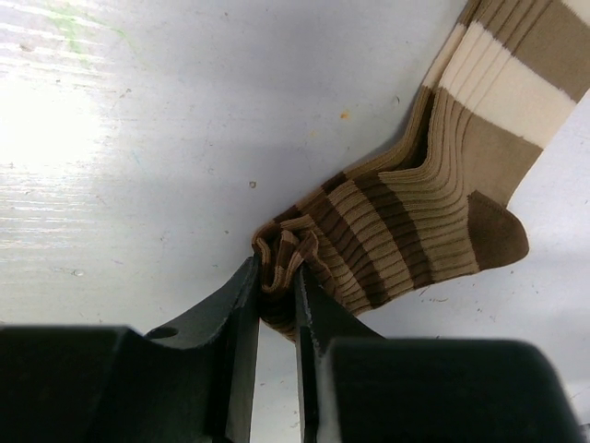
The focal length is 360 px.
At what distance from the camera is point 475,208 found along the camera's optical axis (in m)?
0.16

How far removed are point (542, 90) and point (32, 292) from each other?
0.22 meters

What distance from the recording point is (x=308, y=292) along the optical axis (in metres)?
0.11

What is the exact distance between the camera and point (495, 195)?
0.547ft

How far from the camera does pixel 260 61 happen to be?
11.8cm

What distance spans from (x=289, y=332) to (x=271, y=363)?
2.11 inches

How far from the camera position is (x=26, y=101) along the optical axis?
4.13 inches

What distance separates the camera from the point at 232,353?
89 mm

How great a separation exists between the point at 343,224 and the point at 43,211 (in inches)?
4.42

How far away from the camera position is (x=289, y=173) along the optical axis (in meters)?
0.14

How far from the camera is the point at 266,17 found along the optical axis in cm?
11.2

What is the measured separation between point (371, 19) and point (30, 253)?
146 mm

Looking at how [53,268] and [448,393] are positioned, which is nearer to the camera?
[448,393]

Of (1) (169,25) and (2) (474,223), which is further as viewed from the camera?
(2) (474,223)

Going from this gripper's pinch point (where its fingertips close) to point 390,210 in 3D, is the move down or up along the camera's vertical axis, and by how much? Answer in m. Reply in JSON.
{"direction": "up", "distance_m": 0.023}

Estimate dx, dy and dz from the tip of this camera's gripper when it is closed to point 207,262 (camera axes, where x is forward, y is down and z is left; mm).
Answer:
(4, -1, 31)

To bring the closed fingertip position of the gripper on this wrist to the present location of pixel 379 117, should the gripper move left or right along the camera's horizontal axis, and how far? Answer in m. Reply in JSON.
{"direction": "right", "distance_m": 0.039}

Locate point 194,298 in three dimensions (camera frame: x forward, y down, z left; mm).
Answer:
(161, 33, 45)

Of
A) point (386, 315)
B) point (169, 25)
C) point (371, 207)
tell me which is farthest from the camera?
point (386, 315)

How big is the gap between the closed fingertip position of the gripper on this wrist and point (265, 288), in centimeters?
1.2

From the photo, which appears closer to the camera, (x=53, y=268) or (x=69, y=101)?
(x=69, y=101)

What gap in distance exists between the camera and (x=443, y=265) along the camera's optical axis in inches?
6.90

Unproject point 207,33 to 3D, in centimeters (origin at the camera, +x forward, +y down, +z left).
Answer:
(10.9, -5.8, 2.6)

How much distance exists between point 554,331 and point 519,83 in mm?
226

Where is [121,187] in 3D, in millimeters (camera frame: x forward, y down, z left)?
(127, -13, 61)

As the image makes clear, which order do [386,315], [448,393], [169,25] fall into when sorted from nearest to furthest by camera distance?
[448,393] → [169,25] → [386,315]

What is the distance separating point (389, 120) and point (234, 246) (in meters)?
0.08
